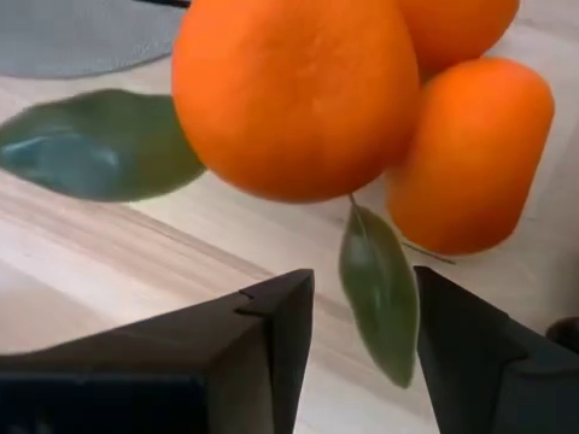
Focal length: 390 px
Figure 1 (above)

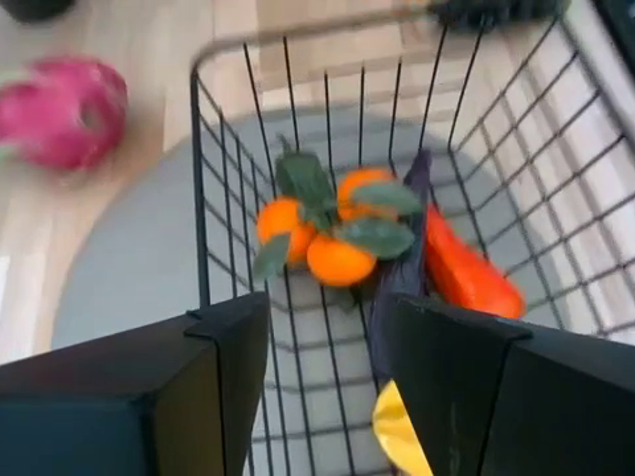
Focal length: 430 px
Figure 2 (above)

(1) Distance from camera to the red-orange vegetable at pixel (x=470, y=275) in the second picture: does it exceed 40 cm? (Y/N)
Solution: N.
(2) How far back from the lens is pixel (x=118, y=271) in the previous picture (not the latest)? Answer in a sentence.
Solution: The distance from the camera to pixel (x=118, y=271) in the previous picture (not the latest) is 15.0 cm.
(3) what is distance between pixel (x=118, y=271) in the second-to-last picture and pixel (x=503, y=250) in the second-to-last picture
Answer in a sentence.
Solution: Pixel (x=118, y=271) in the second-to-last picture and pixel (x=503, y=250) in the second-to-last picture sit about 13.1 cm from each other.
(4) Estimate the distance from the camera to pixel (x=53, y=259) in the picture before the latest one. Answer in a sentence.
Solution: The camera sees pixel (x=53, y=259) in the picture before the latest one at a depth of 16.0 cm.
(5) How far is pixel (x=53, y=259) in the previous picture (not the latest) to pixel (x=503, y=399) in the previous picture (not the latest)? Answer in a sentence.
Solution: A string stretched from pixel (x=53, y=259) in the previous picture (not the latest) to pixel (x=503, y=399) in the previous picture (not the latest) would measure 16.2 cm.
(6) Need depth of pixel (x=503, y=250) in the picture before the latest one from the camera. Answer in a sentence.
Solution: Along the camera's viewing axis, pixel (x=503, y=250) in the picture before the latest one is 10.4 cm out.
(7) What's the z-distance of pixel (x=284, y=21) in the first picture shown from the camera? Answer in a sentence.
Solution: The camera is separated from pixel (x=284, y=21) in the first picture shown by 6.5 cm.
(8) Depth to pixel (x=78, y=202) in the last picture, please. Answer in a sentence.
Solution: The camera's distance to pixel (x=78, y=202) in the last picture comes out to 39.0 cm.
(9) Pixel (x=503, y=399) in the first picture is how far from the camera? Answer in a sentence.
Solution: From where the picture was taken, pixel (x=503, y=399) in the first picture is about 5.6 cm away.
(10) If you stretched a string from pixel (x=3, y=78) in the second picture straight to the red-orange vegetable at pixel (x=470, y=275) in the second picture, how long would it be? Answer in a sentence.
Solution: distance from pixel (x=3, y=78) in the second picture to the red-orange vegetable at pixel (x=470, y=275) in the second picture is roughly 38.0 cm
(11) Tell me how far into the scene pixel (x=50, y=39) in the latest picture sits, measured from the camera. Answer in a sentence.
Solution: Pixel (x=50, y=39) in the latest picture sits 50.1 cm from the camera.
